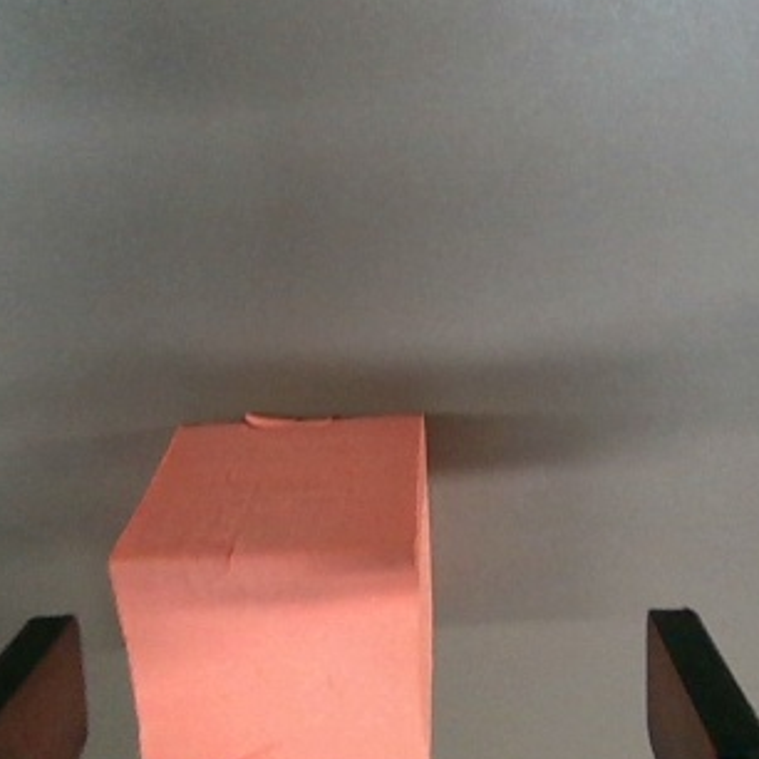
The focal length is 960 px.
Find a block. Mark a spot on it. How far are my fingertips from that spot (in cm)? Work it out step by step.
Where the fingertips would meet: at (367, 631), depth ≈ 16.4 cm
Block: at (271, 551), depth ≈ 19.3 cm
Ahead = object depth - fingertip depth = 19.3 - 16.4 = 2.9 cm
Right of the fingertips ≈ -2.1 cm
Down from the fingertips ≈ -0.5 cm
Total distance = sqrt(ahead^2 + right^2 + down^2) = sqrt(2.9^2 + (-2.1)^2 + (-0.5)^2) = 3.6 cm
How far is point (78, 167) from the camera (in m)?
0.227
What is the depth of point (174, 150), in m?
0.226
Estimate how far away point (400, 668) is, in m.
0.195
